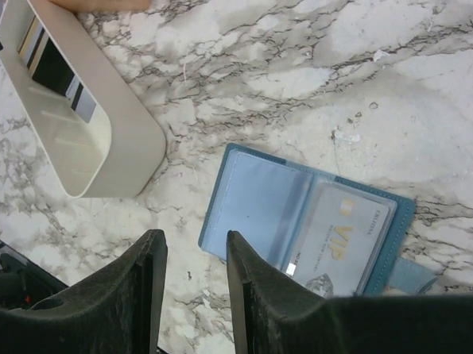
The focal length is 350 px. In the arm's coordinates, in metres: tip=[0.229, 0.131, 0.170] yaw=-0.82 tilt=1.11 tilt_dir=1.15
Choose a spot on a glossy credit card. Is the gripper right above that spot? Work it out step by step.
Glossy credit card: pixel (327, 267)
Spot straight below the gripper: (321, 230)
Error right in the picture ≈ 0.004 m
Error up in the picture ≈ -0.028 m
Picture right, in the arm's axes = (cos(yaw), sin(yaw)) = (cos(-0.82), sin(-0.82)) = (0.682, -0.731)
Picture up, in the arm's axes = (-sin(yaw), cos(yaw)) = (0.731, 0.682)
Move = error right × picture right + error up × picture up = 0.004 × (0.682, -0.731) + (-0.028) × (0.731, 0.682) = (-0.018, -0.022) m
Target = tip + move = (0.229, 0.131) + (-0.018, -0.022) = (0.211, 0.109) m
Length of the move = √((-0.018)² + (-0.022)²) = 0.028 m
Lined up (within 0.02 m)? 0.028 ≥ 0.02, so no
